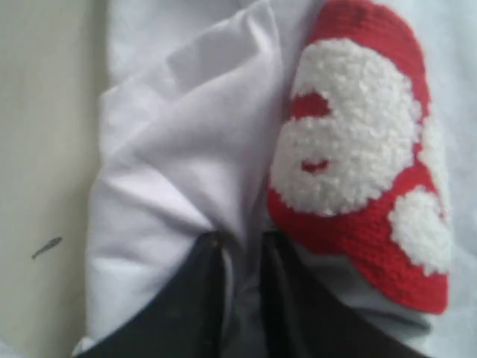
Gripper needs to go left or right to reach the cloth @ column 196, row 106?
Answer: Left.
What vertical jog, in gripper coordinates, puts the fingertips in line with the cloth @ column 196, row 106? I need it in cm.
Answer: 4.8 centimeters up.
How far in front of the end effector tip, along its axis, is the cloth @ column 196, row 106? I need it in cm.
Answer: 1.3 centimeters.
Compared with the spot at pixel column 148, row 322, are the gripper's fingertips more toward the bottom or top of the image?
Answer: Top.
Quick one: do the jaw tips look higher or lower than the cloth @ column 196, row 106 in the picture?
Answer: Lower.
